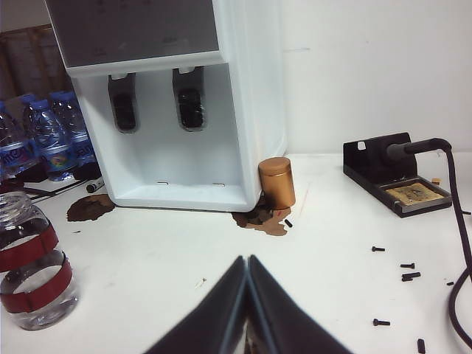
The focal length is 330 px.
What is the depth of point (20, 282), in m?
0.306
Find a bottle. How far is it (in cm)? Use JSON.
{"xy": [51, 136], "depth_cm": 68.4}
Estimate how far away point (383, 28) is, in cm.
54.4
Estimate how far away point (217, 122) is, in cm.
45.8
